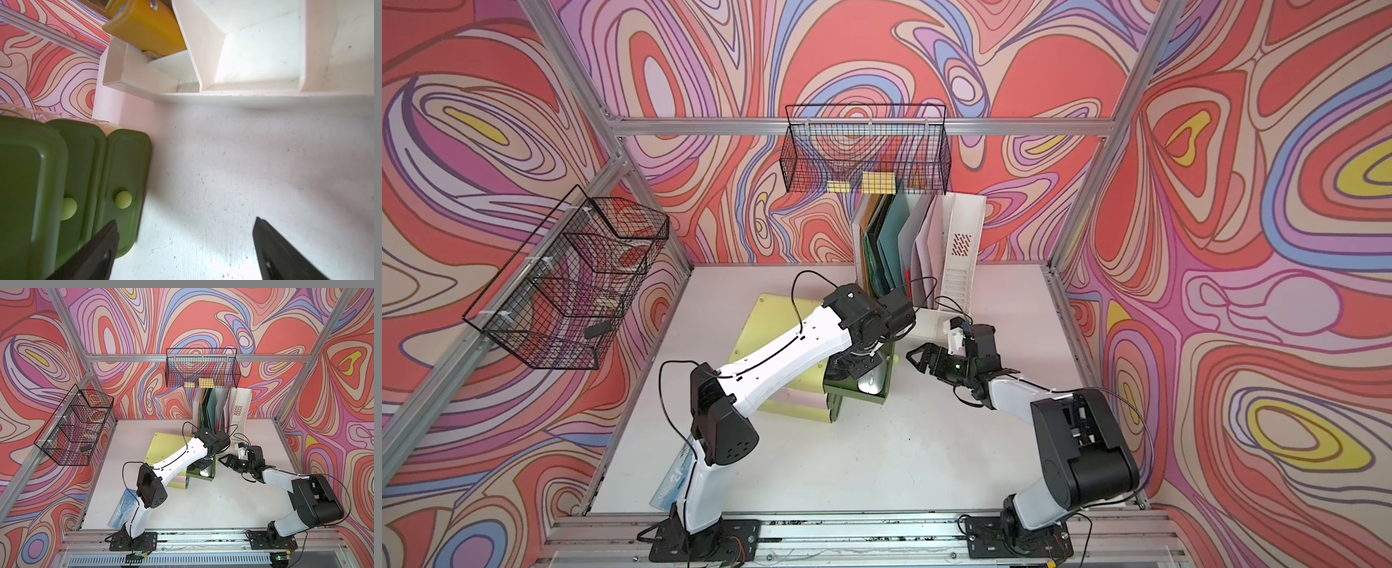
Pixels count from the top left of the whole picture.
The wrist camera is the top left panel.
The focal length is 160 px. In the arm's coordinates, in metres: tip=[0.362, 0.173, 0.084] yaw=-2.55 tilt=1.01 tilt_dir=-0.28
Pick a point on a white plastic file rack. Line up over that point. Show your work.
White plastic file rack: pixel (251, 58)
Spot straight below the gripper: (248, 213)
Gap right in the picture ≈ 0.029 m
Gap up in the picture ≈ 0.119 m
Picture right, in the arm's axes = (cos(yaw), sin(yaw)) = (cos(-2.55), sin(-2.55)) = (-0.830, -0.558)
Picture up, in the arm's axes = (-sin(yaw), cos(yaw)) = (0.558, -0.830)
Move = gap right * picture right + gap up * picture up = 0.029 * (-0.830, -0.558) + 0.119 * (0.558, -0.830) = (0.042, -0.115) m
New position = tip + move = (0.362, 0.173) + (0.042, -0.115) = (0.404, 0.058) m
Length of the move = sqrt(0.042^2 + (-0.115)^2) = 0.122 m
Already lined up (within 0.02 m)? 0.122 >= 0.02, so no
